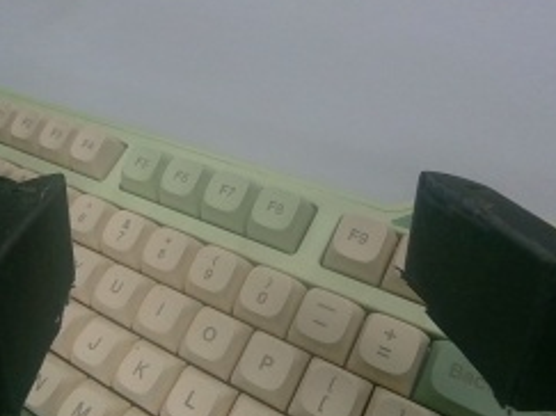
<question>What's the z-distance of pixel (156, 245) from the camera? (in inches) No need to be exact. Just the number.</question>
<answer>6</answer>
<question>When you look at this picture and think about how far things are from the camera, which would you say is nearer, pixel (435, 106) or pixel (193, 275)?</question>
<answer>pixel (193, 275)</answer>
<question>Of pixel (300, 234) and pixel (541, 81), which has the smaller depth?</question>
<answer>pixel (300, 234)</answer>
